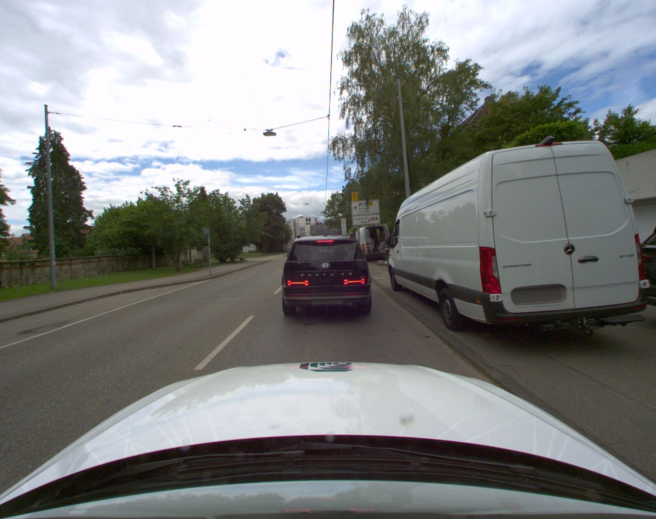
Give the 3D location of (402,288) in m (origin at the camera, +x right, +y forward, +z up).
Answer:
(2.27, 9.85, -0.85)

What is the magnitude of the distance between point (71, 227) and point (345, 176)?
46776 mm

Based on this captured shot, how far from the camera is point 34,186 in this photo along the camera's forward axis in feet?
140

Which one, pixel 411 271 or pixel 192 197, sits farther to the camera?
pixel 192 197

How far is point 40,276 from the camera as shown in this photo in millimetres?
17148

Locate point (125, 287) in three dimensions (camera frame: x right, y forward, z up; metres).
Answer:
(-9.33, 14.63, -1.26)

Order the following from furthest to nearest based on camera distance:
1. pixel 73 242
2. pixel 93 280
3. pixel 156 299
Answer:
pixel 73 242 → pixel 93 280 → pixel 156 299

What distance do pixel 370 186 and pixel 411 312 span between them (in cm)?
1660

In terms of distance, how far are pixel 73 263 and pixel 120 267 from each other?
17.4 ft

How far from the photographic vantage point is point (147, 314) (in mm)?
8023

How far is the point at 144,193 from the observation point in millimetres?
21122

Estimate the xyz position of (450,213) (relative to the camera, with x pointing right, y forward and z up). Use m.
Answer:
(1.92, 5.02, 0.72)

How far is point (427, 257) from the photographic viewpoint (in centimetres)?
618

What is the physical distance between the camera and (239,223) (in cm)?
3281

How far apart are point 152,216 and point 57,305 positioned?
11.3m

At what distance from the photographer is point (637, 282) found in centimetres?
400

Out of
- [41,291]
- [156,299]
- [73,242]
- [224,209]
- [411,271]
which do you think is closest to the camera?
[411,271]

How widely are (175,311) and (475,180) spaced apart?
7.34 metres

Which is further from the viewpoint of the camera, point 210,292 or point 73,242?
point 73,242

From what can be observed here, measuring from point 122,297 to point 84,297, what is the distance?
128 centimetres

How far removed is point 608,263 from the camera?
3.97m

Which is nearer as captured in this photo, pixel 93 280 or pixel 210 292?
pixel 210 292

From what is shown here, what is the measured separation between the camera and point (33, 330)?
7270 millimetres
